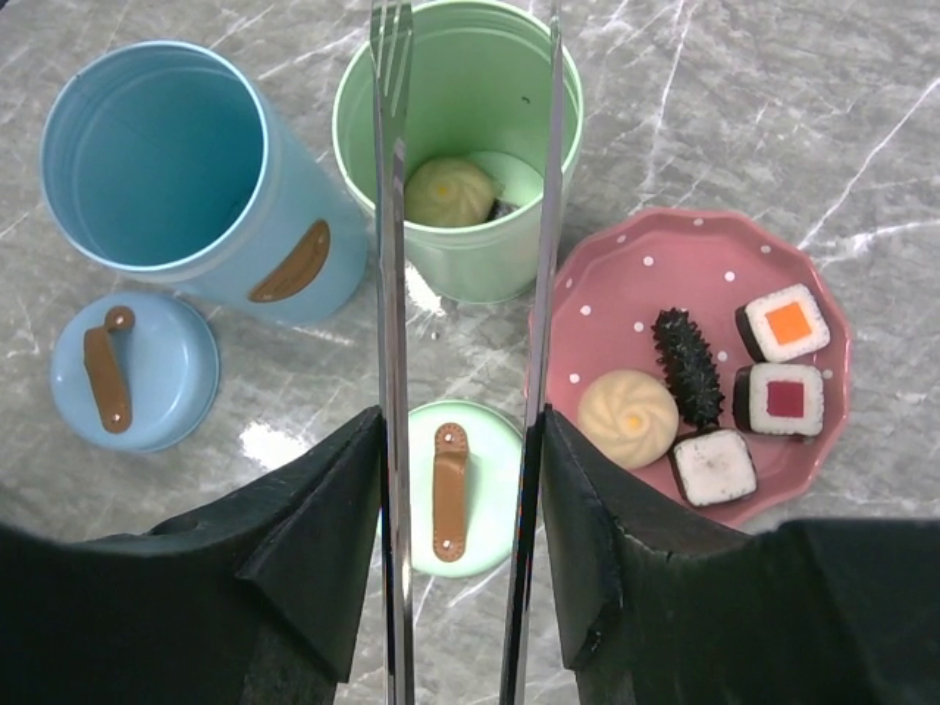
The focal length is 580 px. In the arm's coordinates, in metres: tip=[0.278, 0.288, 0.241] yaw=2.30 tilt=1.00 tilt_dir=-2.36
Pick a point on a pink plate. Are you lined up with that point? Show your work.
Pink plate: at (702, 263)
Spot straight below the gripper: (507, 420)
Error right in the image ≈ 0.125 m
Error up in the image ≈ 0.100 m
Image right, in the arm's axes = (cos(yaw), sin(yaw)) = (cos(2.30), sin(2.30)) = (-0.666, 0.746)
Image up, in the arm's axes = (-sin(yaw), cos(yaw)) = (-0.746, -0.666)
Move = error right × image right + error up × image up = 0.125 × (-0.666, 0.746) + 0.100 × (-0.746, -0.666) = (-0.158, 0.027) m
Target = tip + move = (0.278, 0.288) + (-0.158, 0.027) = (0.120, 0.315) m
Distance to move = √((-0.158)² + 0.027²) = 0.160 m
Lined up (within 0.02 m)? 0.160 ≥ 0.02, so no
